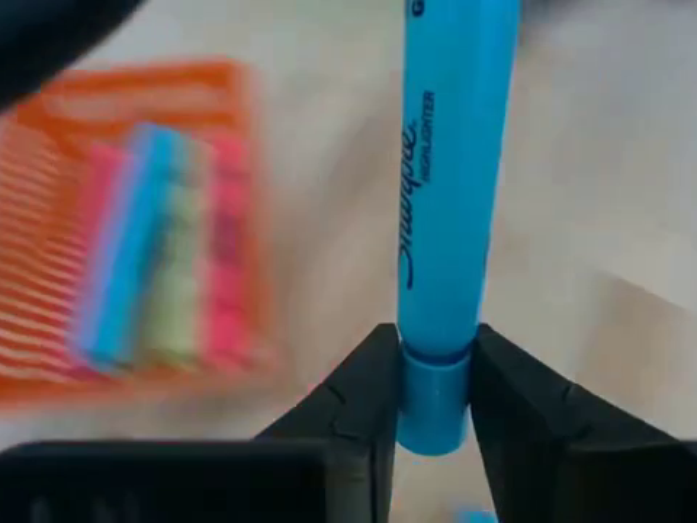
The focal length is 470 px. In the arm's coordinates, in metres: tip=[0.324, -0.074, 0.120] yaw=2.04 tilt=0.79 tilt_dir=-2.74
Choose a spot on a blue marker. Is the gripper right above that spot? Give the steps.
Blue marker: pixel (443, 204)
Spot straight below the gripper: (435, 348)
Offset right in the picture ≈ -0.004 m
Offset up in the picture ≈ 0.013 m
Picture right, in the arm's axes = (cos(yaw), sin(yaw)) = (cos(2.04), sin(2.04)) = (-0.452, 0.892)
Picture up, in the arm's axes = (-sin(yaw), cos(yaw)) = (-0.892, -0.452)
Move = offset right × picture right + offset up × picture up = -0.004 × (-0.452, 0.892) + 0.013 × (-0.892, -0.452) = (-0.010, -0.009) m
New position = tip + move = (0.324, -0.074) + (-0.010, -0.009) = (0.314, -0.083) m
Distance to move = √((-0.010)² + (-0.009)²) = 0.013 m
Lined up (within 0.02 m)? 0.013 < 0.02, so yes
